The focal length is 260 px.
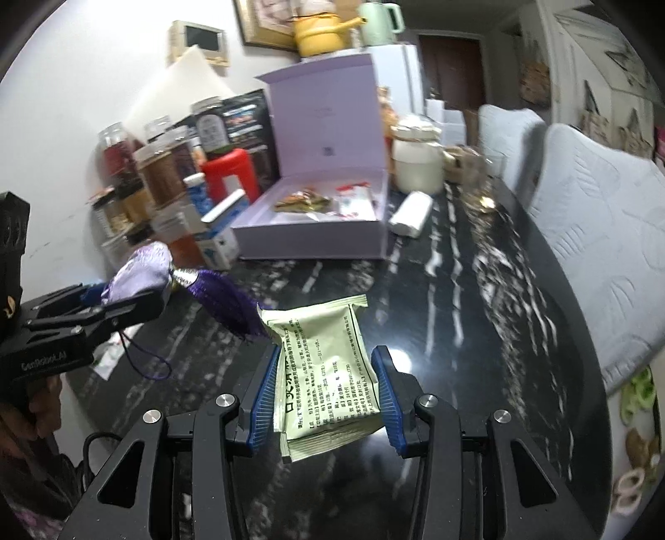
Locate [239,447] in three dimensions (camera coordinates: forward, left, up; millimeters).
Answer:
(61, 26, -49)

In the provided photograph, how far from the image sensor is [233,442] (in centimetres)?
6.1

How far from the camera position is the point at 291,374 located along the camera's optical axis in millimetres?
106

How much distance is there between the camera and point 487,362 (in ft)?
0.64

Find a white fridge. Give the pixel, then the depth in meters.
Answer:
(401,79), 0.791 meters

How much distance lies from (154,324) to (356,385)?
338 millimetres

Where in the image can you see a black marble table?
(477,299)

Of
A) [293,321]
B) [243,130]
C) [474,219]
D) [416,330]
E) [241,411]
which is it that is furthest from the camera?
[243,130]

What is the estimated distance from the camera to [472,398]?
0.17 metres

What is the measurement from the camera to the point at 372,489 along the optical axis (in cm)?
13.7

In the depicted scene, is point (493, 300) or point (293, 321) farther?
point (493, 300)

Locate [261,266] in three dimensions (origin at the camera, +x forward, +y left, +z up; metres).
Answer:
(0.371, 0.097, 0.026)

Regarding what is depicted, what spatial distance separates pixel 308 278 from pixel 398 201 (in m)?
0.25

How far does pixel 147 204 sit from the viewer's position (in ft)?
1.26

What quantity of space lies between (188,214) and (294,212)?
0.17m

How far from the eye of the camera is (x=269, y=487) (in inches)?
5.75

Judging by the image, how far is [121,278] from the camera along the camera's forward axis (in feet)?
0.43

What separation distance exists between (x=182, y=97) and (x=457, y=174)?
0.69 meters

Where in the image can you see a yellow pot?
(320, 35)

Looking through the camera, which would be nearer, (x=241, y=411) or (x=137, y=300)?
(x=241, y=411)
